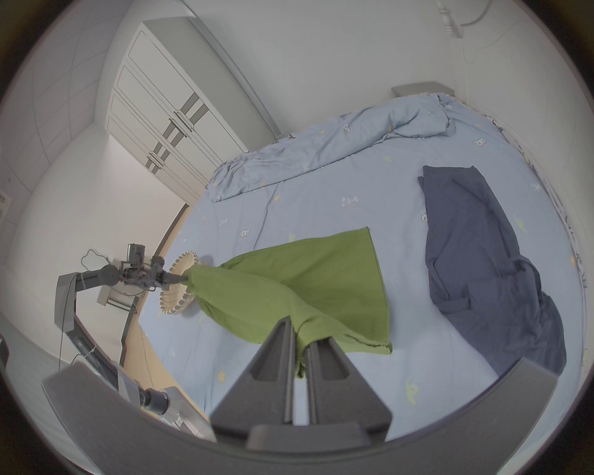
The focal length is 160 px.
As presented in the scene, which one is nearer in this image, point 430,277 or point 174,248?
point 430,277

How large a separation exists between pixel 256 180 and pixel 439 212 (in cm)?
77.7

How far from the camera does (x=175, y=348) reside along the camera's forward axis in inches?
17.72

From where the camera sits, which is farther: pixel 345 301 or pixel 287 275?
pixel 287 275

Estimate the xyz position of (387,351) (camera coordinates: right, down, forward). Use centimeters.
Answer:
(15.4, 19.2, 21.3)

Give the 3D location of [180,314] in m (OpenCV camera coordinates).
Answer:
(-0.479, 0.319, 0.537)

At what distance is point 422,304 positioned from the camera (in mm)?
233

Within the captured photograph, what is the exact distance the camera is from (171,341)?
1.571 ft

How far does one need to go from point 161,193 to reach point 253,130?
290.0 centimetres

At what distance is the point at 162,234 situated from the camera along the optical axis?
285.2cm

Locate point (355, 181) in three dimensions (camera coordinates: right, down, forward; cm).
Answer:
(19.0, -17.8, 48.1)

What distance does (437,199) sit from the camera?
307 mm

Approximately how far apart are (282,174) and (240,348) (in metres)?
0.682

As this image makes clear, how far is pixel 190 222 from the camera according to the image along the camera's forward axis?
3.497 feet

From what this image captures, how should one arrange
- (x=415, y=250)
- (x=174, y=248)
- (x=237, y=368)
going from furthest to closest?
(x=174, y=248) → (x=237, y=368) → (x=415, y=250)

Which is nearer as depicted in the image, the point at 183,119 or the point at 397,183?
the point at 397,183

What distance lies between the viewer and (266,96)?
1191 millimetres

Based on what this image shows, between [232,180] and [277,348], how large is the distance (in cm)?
104.6

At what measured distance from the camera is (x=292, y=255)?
1.422 ft

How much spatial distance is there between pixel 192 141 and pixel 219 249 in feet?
4.129

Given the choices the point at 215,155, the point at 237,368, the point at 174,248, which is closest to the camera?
the point at 237,368

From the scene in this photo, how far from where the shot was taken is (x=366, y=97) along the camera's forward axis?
1020 millimetres

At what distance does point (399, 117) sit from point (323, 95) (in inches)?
39.83
